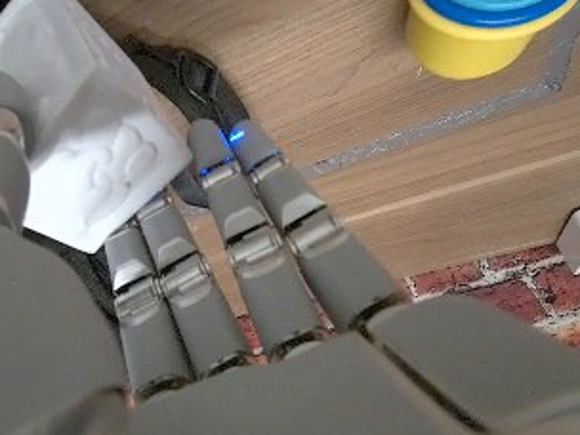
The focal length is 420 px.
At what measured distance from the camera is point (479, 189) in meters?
0.524

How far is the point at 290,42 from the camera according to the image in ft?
1.095

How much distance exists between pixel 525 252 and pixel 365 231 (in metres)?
0.232

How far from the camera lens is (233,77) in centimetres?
34.3

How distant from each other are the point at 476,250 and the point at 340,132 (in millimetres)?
303

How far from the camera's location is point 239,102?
0.332 meters

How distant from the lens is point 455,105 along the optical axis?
422 mm

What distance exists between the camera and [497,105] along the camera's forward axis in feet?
1.423

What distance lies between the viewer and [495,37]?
0.884 ft

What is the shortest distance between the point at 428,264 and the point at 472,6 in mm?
414

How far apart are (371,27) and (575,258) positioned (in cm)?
40.9

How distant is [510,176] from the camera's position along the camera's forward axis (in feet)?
1.689

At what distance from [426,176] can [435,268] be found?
19.9 centimetres

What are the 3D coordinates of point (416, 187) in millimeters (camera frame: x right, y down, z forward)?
(122, -25, 500)

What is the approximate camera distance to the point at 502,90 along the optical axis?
421 millimetres

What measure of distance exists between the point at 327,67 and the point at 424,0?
0.313 ft

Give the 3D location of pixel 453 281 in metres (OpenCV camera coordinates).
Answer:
(0.209, 0.084, 0.655)

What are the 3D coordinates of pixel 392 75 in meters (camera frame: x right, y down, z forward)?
(0.072, -0.100, 0.380)
